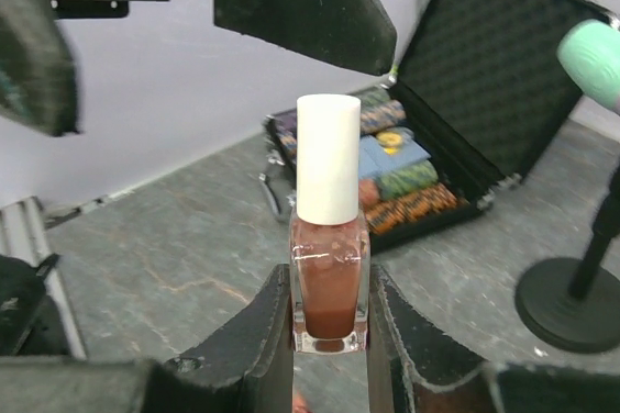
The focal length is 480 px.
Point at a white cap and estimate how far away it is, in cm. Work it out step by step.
Pixel: (329, 111)
Endpoints: (327, 224), (328, 95)
Apparent span = sqrt((328 - 327)^2 + (224 - 95)^2) = 129 px
True span: about 3.1 cm
Depth = focal length * true span / apparent span = 480 * 3.1 / 129 = 11.5 cm
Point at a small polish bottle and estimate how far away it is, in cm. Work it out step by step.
Pixel: (329, 237)
Endpoints: (329, 95), (329, 353)
Apparent span = 353 - 95 = 258 px
True span: about 6.4 cm
Depth = focal length * true span / apparent span = 480 * 6.4 / 258 = 11.9 cm
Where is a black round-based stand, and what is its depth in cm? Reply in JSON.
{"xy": [582, 325], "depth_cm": 43.9}
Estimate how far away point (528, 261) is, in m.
0.52
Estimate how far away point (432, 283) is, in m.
0.51
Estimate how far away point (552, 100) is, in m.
0.51
